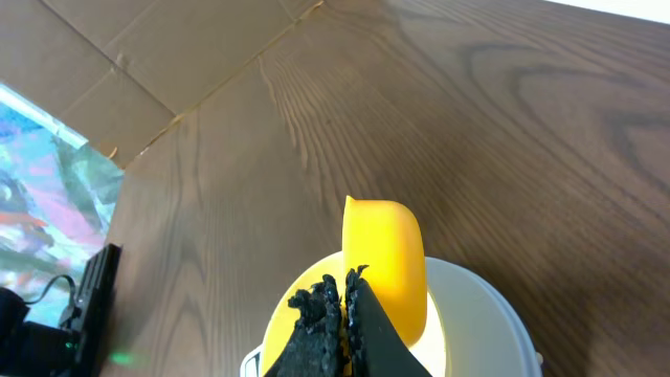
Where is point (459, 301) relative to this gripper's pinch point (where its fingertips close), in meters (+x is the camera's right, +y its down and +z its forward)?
(0.081, 0.037, 0.119)

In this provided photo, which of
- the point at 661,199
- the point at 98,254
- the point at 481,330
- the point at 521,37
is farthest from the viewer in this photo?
the point at 98,254

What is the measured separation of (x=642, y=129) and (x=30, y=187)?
3.899 feet

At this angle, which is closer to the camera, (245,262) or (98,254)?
(245,262)

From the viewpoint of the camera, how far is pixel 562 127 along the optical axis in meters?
0.290

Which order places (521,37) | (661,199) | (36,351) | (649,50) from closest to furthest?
(661,199), (649,50), (521,37), (36,351)

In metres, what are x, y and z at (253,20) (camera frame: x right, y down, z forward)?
(-0.182, -0.389, 0.791)

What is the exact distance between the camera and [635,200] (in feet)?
0.752

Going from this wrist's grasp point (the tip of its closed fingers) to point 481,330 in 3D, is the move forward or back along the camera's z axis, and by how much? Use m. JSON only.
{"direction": "forward", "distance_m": 0.103}

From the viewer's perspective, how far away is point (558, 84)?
1.039 feet

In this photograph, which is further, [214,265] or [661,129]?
[214,265]

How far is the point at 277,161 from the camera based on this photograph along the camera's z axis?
0.503 m

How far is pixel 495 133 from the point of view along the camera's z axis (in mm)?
323

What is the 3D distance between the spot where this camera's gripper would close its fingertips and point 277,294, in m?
0.274

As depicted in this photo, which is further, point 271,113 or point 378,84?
point 271,113

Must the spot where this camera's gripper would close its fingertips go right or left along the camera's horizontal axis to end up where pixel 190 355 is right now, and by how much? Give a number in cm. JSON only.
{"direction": "left", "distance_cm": 15.5}

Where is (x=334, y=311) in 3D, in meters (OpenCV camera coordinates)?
(0.001, 0.029, 0.080)

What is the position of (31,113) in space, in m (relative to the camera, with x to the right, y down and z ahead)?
(-0.689, -0.168, 0.773)

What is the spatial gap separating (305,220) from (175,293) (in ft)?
0.695

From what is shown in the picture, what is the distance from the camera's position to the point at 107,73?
2.524 feet

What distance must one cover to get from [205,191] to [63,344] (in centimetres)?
27.4

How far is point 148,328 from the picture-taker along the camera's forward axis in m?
0.438

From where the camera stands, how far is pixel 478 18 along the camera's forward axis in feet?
1.455

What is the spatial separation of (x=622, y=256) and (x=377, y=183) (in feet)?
0.691

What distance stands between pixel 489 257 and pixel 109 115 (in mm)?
900

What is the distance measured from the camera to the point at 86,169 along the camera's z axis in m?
0.884

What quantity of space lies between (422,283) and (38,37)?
0.927 m
